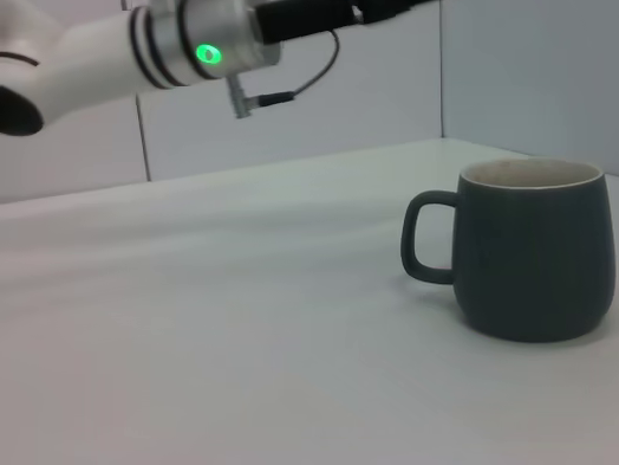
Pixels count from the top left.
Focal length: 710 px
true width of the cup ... 128mm
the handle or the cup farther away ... the handle
